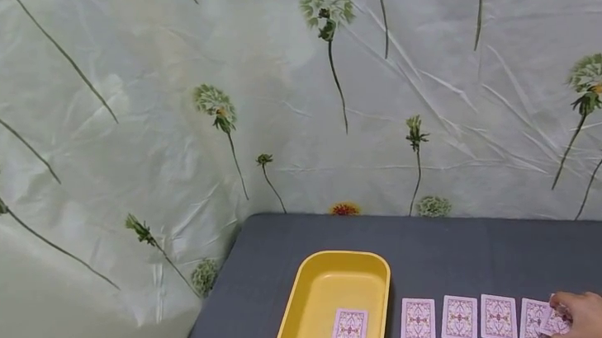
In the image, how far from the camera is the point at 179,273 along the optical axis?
0.746 meters

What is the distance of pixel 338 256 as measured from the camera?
0.681 meters

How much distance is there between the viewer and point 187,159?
749 millimetres

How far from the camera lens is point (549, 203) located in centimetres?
68.6

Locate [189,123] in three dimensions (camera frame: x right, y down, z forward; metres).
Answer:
(-0.191, -0.086, 0.729)

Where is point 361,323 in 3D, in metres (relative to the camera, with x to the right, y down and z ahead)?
(0.102, 0.293, 0.631)

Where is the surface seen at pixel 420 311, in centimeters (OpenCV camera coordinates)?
(20.4, 27.3, 62.5)

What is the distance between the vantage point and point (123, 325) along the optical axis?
1.729 feet

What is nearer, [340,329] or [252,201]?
[340,329]

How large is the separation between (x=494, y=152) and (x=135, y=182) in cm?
60.1

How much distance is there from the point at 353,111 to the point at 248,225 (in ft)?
1.337

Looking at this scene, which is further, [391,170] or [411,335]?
[391,170]

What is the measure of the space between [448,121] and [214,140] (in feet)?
1.429

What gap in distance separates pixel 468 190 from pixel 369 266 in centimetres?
26.2

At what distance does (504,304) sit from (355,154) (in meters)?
0.400

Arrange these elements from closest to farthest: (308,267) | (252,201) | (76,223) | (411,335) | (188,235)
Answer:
(76,223) → (411,335) → (308,267) → (188,235) → (252,201)

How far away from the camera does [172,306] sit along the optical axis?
65.7cm

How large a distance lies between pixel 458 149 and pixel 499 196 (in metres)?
0.155

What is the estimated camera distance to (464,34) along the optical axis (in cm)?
53.3

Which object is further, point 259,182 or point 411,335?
point 259,182

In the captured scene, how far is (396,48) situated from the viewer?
0.572m

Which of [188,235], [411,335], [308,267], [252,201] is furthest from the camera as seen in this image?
[252,201]

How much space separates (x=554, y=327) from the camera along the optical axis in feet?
1.719
